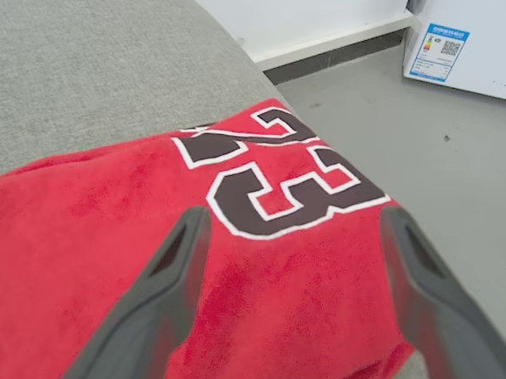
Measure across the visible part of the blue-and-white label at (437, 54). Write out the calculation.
Actual span ≈ 10.9 cm
Endpoints: (425, 80), (450, 28)
Span in pixels = √((450 - 425)² + (80 - 28)²) = 58 px
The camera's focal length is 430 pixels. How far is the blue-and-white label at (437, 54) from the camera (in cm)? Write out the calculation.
Depth = focal length × actual span / span in pixels = 430 × 10.9 / 58 = 80.8 cm
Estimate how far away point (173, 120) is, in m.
0.243
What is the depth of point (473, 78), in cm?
86.1
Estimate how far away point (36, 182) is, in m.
0.167
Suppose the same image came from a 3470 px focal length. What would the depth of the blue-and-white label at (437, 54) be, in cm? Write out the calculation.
Depth = focal length × actual span / span in pixels = 3470 × 10.9 / 58 = 652.1 cm
